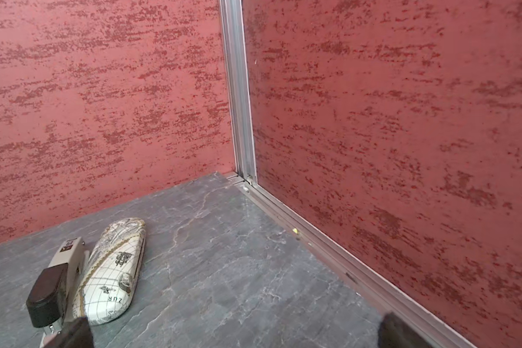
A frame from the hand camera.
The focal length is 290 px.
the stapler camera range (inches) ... 11.6
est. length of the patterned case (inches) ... 5.6
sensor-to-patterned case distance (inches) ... 12.9
